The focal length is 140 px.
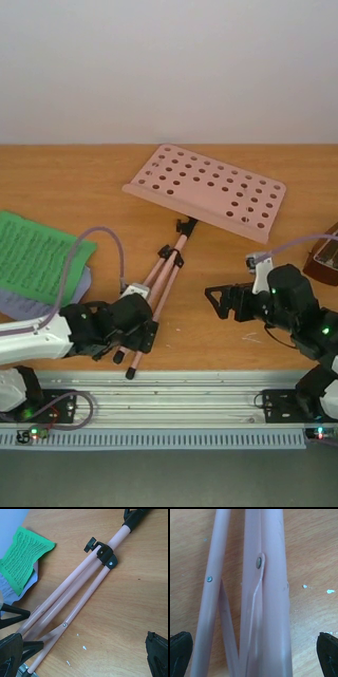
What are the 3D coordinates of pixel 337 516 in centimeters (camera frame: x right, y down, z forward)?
(9.8, -9.0, 15.9)

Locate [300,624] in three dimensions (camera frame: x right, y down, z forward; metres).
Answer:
(0.050, 0.034, 0.146)

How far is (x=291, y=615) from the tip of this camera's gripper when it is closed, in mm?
65

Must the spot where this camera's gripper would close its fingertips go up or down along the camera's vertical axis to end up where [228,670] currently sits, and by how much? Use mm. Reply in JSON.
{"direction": "down", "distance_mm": 44}

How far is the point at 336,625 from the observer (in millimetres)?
149

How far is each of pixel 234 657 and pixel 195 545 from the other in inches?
4.78

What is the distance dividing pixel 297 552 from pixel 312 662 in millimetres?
120

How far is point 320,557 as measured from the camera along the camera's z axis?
0.503ft

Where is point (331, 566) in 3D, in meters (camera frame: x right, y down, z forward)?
(0.088, -0.030, 0.153)

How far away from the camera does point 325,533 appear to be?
0.511 feet

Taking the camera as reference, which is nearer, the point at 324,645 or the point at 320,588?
the point at 324,645

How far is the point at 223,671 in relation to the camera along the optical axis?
0.136m

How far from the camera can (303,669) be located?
14.2 cm

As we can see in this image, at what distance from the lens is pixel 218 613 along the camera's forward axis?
0.141 metres

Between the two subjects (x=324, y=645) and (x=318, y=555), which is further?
(x=318, y=555)

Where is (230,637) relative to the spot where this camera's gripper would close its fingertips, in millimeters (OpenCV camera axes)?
(-24, 11, 41)

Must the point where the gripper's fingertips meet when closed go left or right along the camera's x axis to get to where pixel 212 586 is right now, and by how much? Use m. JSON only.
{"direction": "left", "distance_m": 0.035}

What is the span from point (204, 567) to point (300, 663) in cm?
14.2

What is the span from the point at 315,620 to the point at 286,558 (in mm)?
74

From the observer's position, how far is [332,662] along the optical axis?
3.15 inches

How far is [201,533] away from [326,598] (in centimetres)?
15.3

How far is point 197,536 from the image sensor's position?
14.4 centimetres

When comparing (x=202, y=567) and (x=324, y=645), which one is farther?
(x=202, y=567)

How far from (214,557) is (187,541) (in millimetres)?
49

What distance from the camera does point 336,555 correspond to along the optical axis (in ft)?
0.508
